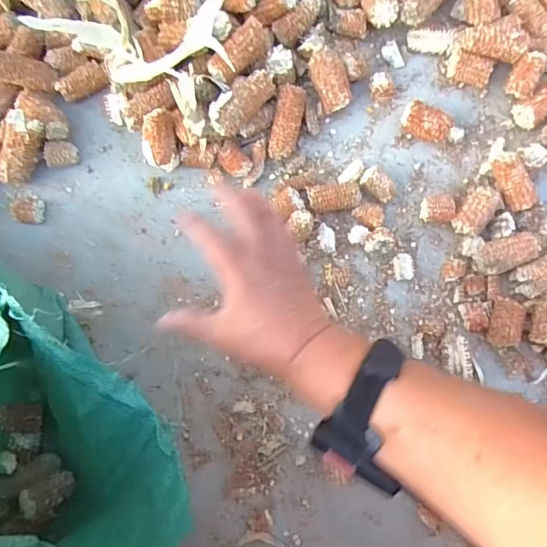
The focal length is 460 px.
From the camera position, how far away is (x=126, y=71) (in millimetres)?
470

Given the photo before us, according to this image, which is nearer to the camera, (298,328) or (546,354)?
(298,328)

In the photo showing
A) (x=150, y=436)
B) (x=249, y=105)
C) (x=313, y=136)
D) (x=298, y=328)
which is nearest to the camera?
(x=298, y=328)

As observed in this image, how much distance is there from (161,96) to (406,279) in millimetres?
328

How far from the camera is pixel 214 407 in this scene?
49.5cm

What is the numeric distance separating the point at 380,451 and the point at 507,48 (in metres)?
0.418

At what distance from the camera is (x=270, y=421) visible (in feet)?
1.589

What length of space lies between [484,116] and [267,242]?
320 mm

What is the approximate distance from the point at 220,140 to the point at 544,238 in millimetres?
364

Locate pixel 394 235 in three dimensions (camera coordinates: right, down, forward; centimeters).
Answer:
(13.2, -4.1, 49.7)

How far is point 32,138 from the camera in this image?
479 mm

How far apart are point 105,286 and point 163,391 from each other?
0.436ft

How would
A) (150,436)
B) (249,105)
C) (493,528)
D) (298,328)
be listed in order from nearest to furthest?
(493,528) < (298,328) < (150,436) < (249,105)

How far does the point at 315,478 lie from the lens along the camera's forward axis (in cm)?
48.0

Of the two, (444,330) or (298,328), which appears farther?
(444,330)

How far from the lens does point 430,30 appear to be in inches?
19.54

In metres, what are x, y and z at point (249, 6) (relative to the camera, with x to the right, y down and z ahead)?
(-0.025, -0.280, 0.480)

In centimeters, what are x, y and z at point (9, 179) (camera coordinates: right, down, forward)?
(-28.9, -10.3, 49.8)

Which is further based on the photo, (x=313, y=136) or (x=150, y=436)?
(x=313, y=136)

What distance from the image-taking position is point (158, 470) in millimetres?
355

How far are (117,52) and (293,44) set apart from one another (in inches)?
7.32

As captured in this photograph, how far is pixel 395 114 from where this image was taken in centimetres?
50.7

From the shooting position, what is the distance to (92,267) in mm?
515
